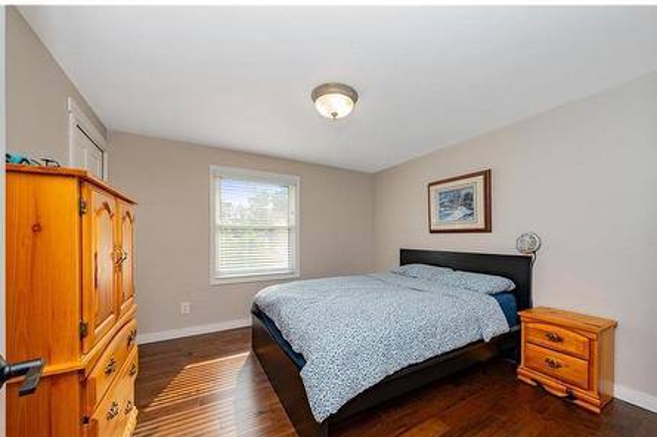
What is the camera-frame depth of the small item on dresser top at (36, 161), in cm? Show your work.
Opposite edges: (5, 158), (59, 162)
Actual size across the line of sight ≈ 19.8 cm
Apparent size = √((59 - 5)² + (162 - 158)²) = 54 px
Focal length ≈ 270 px
Depth = focal length · actual size / apparent size = 270 · 19.8 / 54 = 99.0 cm
